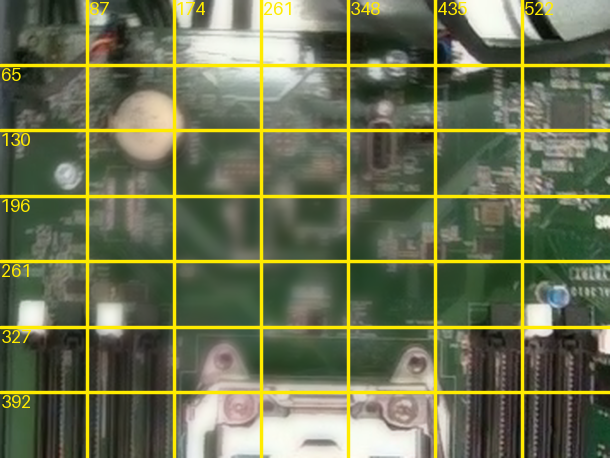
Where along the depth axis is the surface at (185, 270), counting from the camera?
19.8 centimeters

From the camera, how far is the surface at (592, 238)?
20.5 centimeters

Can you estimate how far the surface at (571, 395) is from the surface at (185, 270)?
11.8 centimeters

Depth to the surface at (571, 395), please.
19.5 centimeters

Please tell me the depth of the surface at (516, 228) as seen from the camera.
20.4 centimeters

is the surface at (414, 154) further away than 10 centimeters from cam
yes

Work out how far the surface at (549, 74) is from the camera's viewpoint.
20.7 centimeters

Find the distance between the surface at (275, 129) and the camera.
20.2 centimeters

